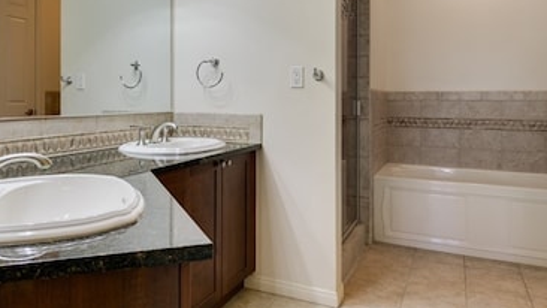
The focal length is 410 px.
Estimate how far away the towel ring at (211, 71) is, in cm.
251.2
